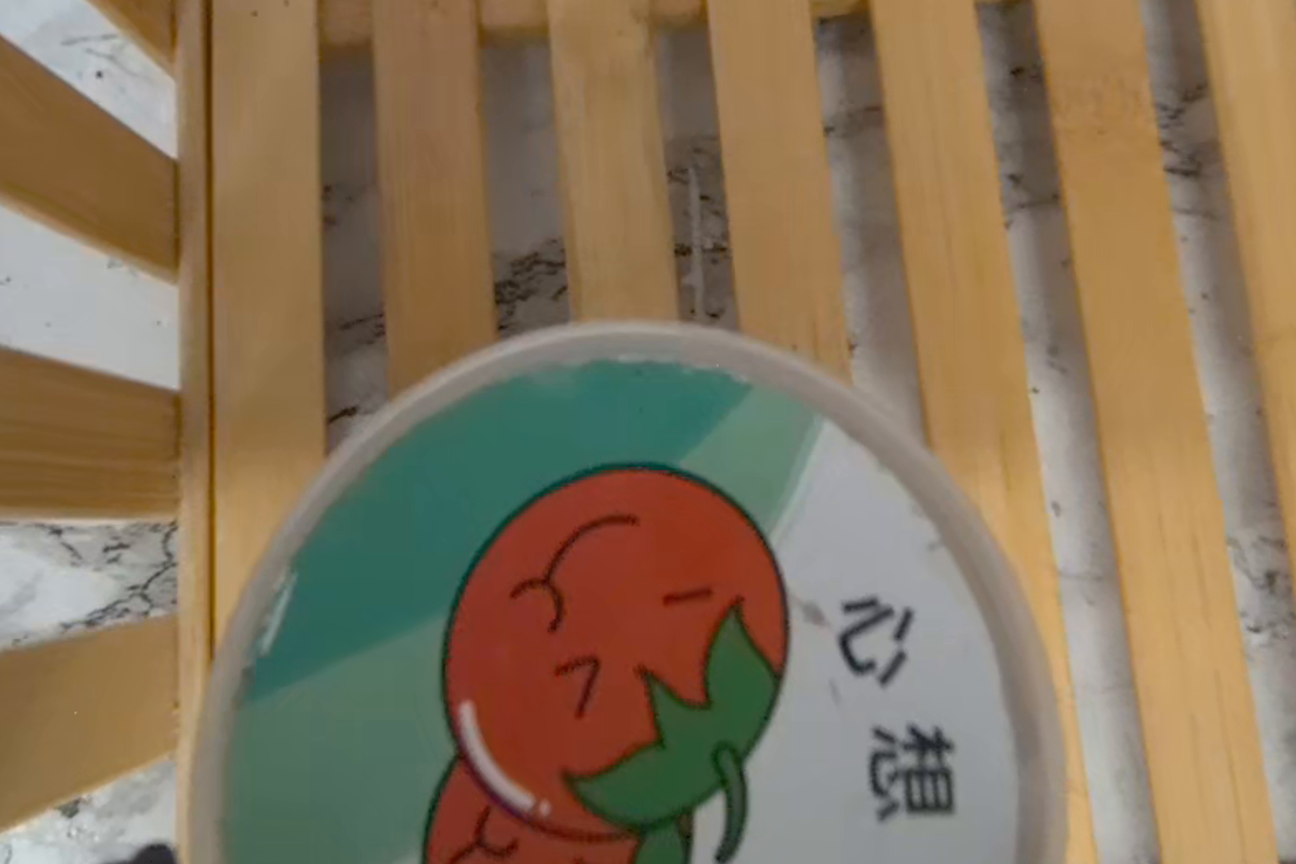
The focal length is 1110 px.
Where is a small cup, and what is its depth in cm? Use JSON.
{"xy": [631, 788], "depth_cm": 10.5}
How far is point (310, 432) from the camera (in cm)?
19.8
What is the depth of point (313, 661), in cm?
10.6
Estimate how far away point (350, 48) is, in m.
0.215
